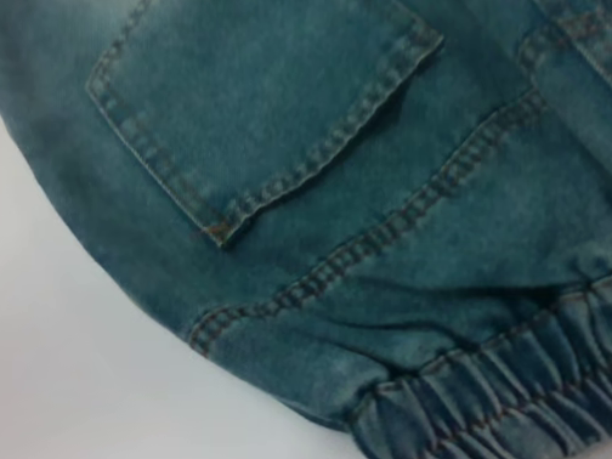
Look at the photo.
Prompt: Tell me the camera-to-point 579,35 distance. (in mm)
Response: 256

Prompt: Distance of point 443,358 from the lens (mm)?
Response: 238

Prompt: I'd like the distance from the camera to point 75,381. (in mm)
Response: 283

